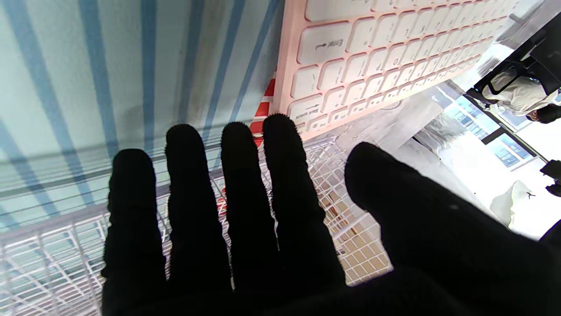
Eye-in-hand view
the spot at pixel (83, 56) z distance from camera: 84 mm
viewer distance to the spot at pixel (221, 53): 112 mm
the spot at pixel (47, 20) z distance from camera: 72 mm
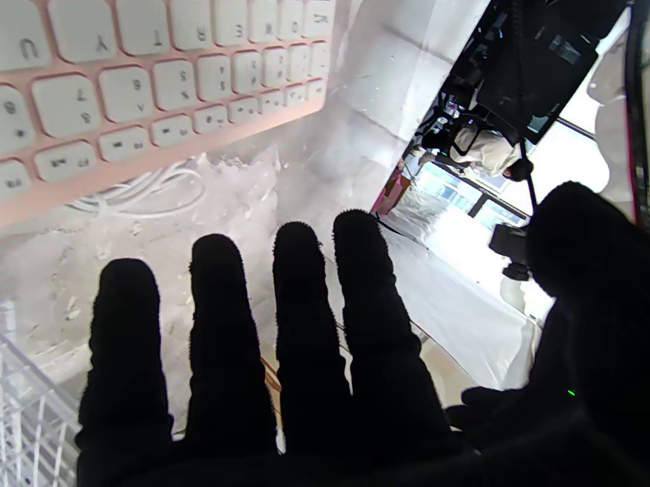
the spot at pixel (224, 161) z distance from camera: 228 mm
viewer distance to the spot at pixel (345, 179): 415 mm
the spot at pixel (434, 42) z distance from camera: 409 mm
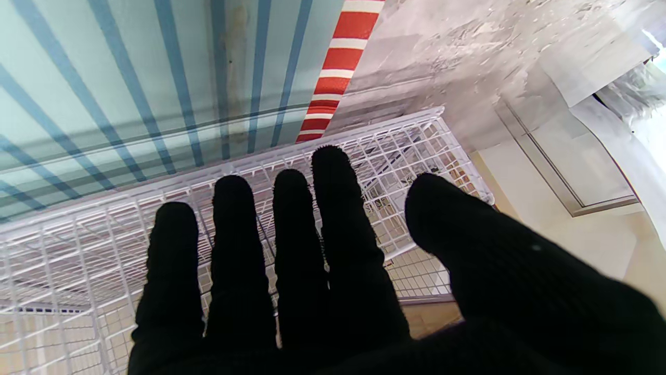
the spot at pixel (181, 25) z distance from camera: 104 mm
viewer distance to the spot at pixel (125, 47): 102 mm
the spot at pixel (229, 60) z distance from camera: 128 mm
